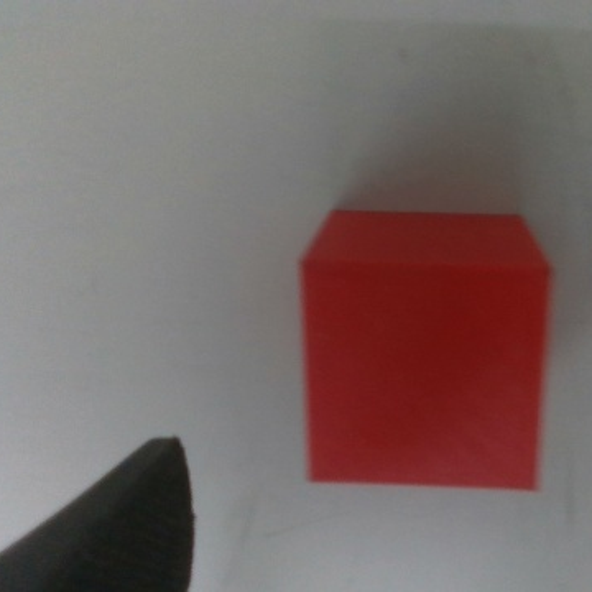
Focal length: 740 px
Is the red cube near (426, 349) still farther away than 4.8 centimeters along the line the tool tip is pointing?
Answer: no
